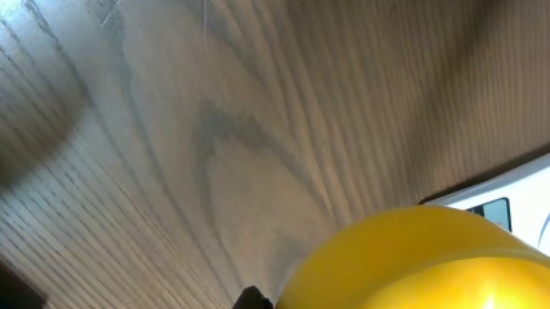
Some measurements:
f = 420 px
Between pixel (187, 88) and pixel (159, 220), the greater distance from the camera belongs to pixel (159, 220).
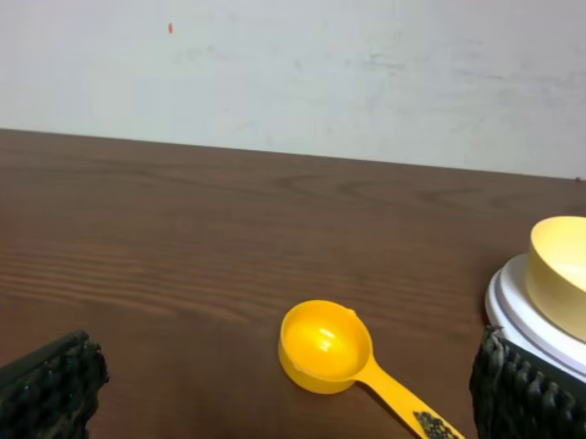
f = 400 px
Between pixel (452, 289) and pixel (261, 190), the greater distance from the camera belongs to pixel (261, 190).
